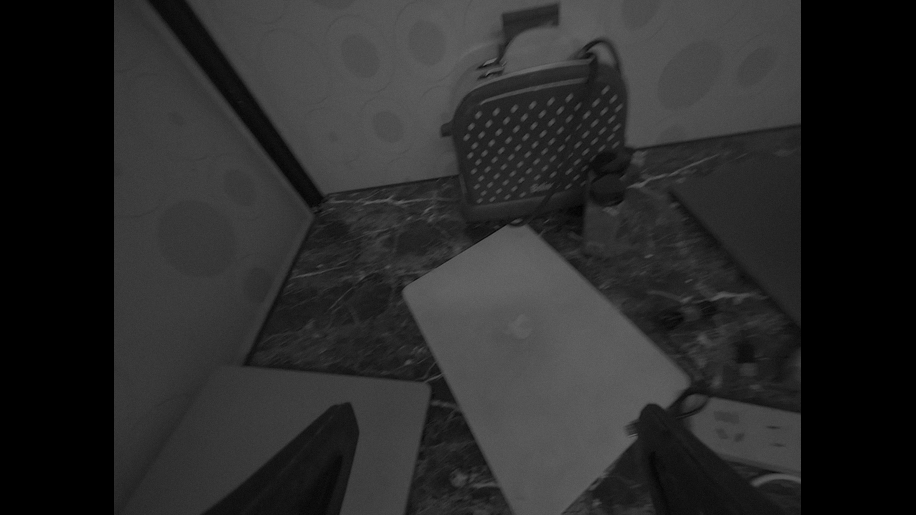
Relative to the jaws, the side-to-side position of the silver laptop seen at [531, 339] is 46 mm to the right.
